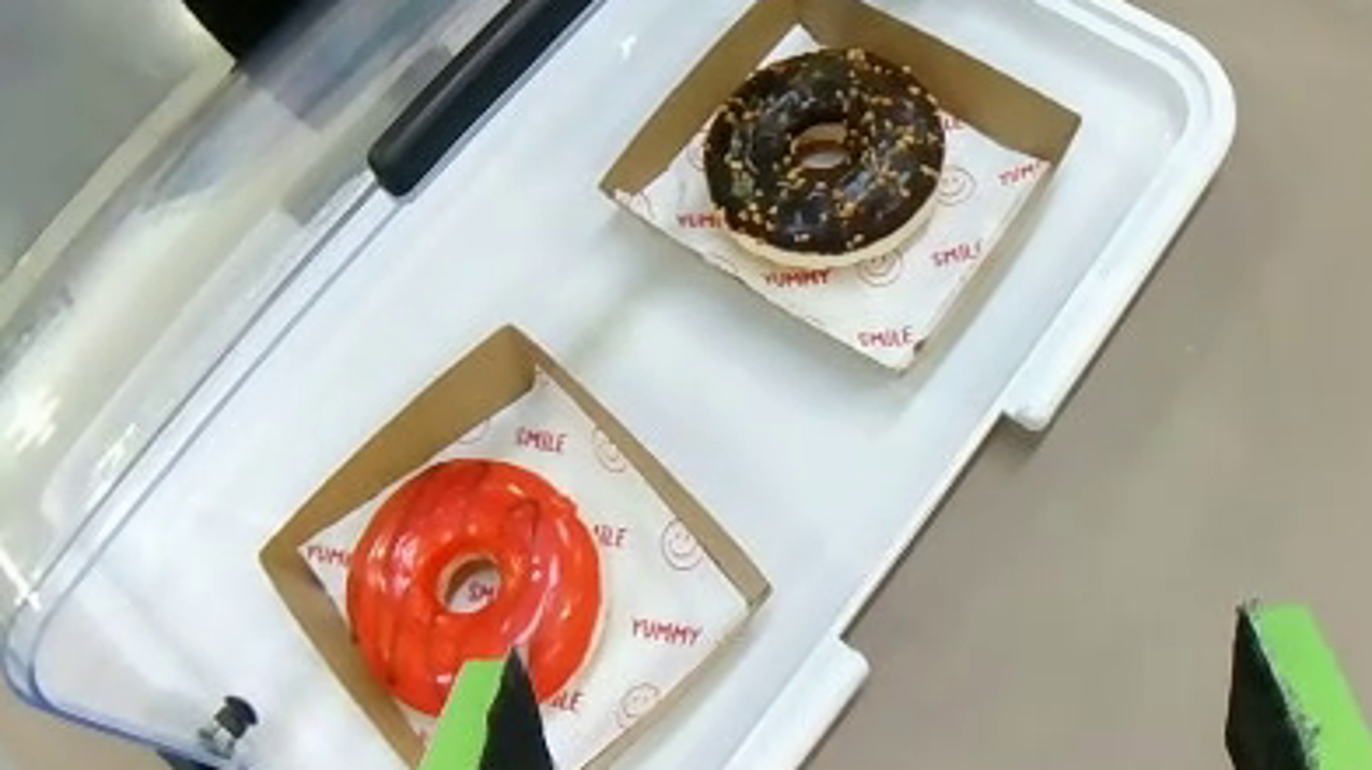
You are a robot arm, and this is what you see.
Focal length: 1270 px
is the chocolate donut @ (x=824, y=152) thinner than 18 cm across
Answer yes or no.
Yes.
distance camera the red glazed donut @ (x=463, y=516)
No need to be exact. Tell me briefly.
About 42 cm from the camera.
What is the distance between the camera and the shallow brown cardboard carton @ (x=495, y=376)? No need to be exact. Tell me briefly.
It's roughly 46 cm from the lens.
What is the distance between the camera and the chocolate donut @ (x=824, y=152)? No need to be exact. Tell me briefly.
About 49 cm from the camera.
